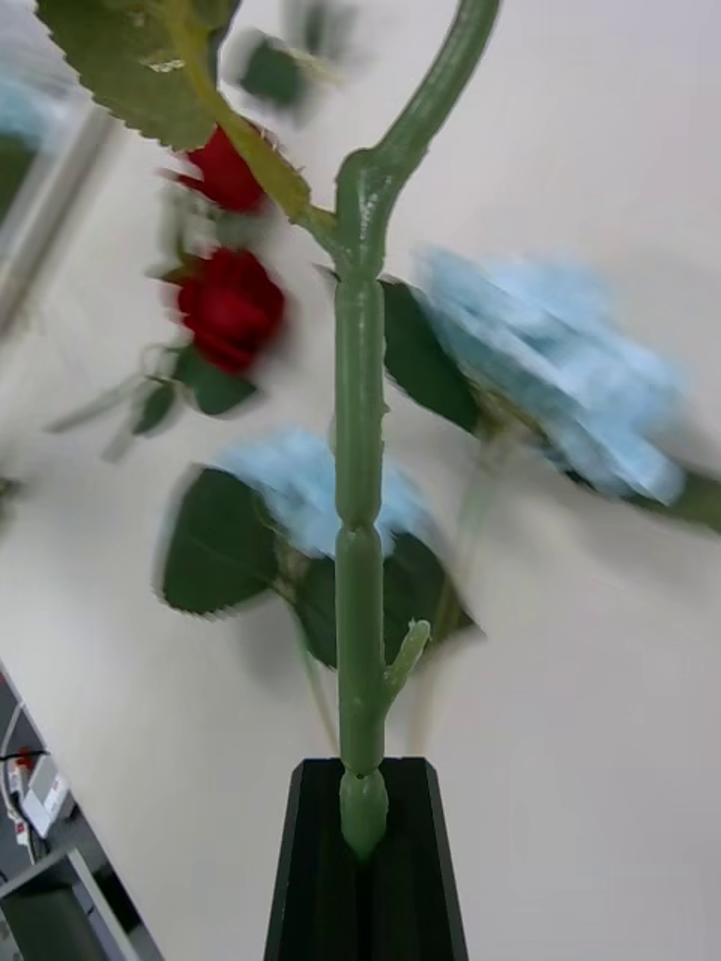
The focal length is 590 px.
Input: If the items were listed from top to bottom as they appear in the image, would the blue flower at 556,346 come before the serrated leaf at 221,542?
Output: yes
Input: Which way, right or left, is the correct direction to pan the camera to centre the serrated leaf?
Output: left
Input: If a hook dragged the blue flower at 556,346 horizontally until it lined up with the picture's centre, would it move left or right?
Output: left
Input: If the blue flower at 556,346 stays put and the serrated leaf is nudged so they touch, which way is the serrated leaf nudged, right or left, as the camera sees it?
Output: right
Input: If both were the same real size, which would look smaller in the photo: the red rose at 229,308 or the blue flower at 556,346?
Output: the red rose
Input: With two side-by-side cameras at this spot, which would have the smaller pixel offset between views: the blue flower at 556,346 or the red rose at 229,308?
Output: the red rose
